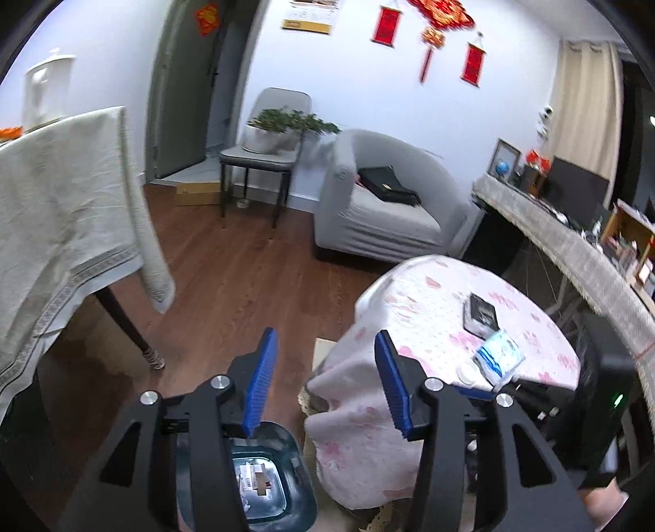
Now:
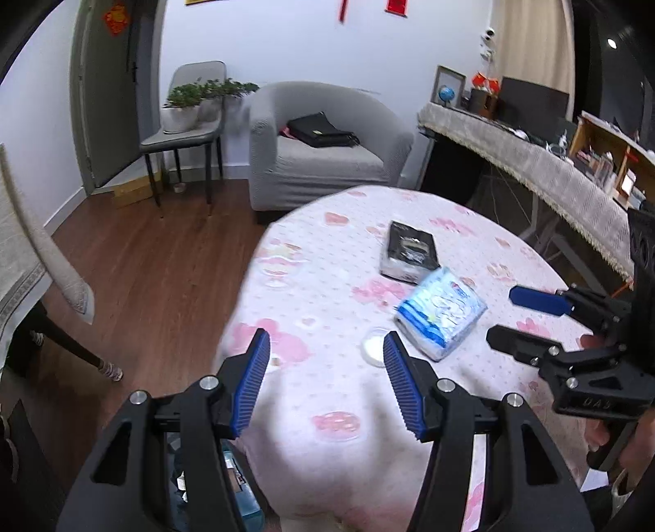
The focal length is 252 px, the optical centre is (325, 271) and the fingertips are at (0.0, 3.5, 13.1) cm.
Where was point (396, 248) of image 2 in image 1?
[476, 313]
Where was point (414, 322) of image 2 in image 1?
[486, 360]
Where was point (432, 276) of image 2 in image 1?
[497, 334]
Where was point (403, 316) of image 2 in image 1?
[480, 356]
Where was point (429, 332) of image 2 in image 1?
[494, 367]
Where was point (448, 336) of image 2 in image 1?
[503, 371]
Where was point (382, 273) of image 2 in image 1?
[464, 327]
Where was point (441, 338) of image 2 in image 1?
[500, 372]
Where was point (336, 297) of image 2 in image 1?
[441, 338]
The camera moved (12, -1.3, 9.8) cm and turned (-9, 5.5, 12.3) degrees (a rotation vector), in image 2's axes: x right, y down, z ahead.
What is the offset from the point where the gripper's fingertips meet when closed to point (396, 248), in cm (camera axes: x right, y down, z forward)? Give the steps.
In image 1: (476, 313)
Lens distortion: too large to triangulate
Depth ≈ 23.8 cm
Right of the camera ≈ 6.9 cm
Down from the camera ≈ -2.2 cm
From the fingertips = (right, down, depth) − fingertips = (6.9, -2.2, 23.8) − (0.0, 3.5, 13.1) = (6.9, -5.7, 10.7) cm
Between the fingers? no
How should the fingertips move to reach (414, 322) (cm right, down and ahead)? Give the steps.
In image 1: (486, 360)
Lens distortion: too large to triangulate
Depth ≈ 18.0 cm
Right of the camera ≈ 6.7 cm
Down from the camera ≈ 3.9 cm
From the fingertips = (right, down, depth) − fingertips = (6.7, 3.9, 18.0) − (0.0, 3.5, 13.1) = (6.7, 0.4, 4.9) cm
Between the fingers? no
